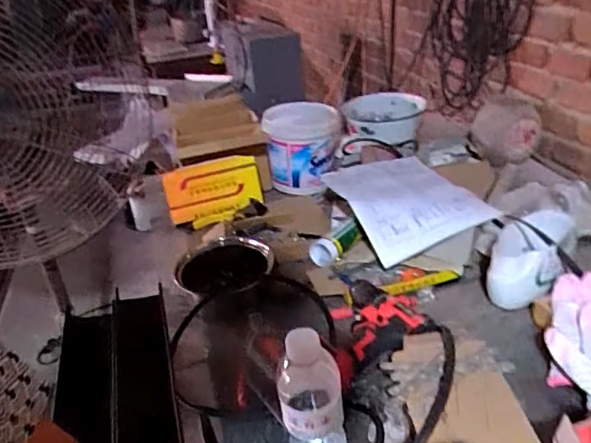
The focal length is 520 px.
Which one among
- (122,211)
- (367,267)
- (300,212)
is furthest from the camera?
(122,211)

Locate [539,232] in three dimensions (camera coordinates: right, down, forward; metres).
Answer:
(0.382, 0.017, 0.803)

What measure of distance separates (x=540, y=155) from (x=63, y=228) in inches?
43.84

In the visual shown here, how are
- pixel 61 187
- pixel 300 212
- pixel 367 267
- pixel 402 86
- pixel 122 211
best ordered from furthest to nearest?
pixel 122 211
pixel 402 86
pixel 61 187
pixel 300 212
pixel 367 267

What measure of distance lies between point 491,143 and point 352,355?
0.76m

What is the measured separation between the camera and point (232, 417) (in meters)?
0.66

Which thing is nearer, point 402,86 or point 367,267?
point 367,267

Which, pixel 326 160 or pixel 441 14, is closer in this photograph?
pixel 326 160

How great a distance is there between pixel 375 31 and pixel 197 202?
97.4 cm

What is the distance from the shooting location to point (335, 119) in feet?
3.79

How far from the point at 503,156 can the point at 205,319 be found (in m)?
0.73

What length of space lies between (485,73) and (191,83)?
1.04 m

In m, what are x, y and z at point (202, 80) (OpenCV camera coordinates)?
(-0.322, -0.493, 1.803)

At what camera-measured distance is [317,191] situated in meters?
1.12

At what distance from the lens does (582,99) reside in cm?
107.1

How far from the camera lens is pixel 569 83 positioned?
3.502 feet

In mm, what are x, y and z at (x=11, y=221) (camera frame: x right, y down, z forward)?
(-647, -1, 1186)

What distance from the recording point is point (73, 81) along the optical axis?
87.94 inches

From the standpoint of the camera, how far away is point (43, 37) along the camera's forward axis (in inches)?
83.13

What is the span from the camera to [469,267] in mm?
861

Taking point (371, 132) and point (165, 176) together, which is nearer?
point (165, 176)

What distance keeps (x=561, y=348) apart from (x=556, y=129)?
2.127 feet

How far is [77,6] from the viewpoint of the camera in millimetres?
2070
